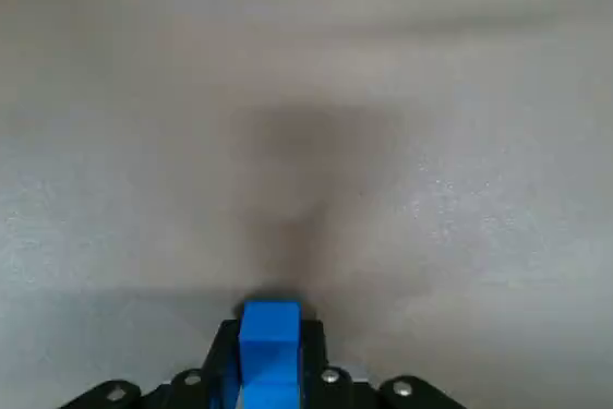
(1) How far away does the blue magnetic cube seen at <271, 326> sit from the point where this was shot? (Unit: mm)
Solution: 137 millimeters
(2) To get the blue magnetic cube seen at <271, 326> straight ahead of the gripper, up or down in its camera view?
Solution: up
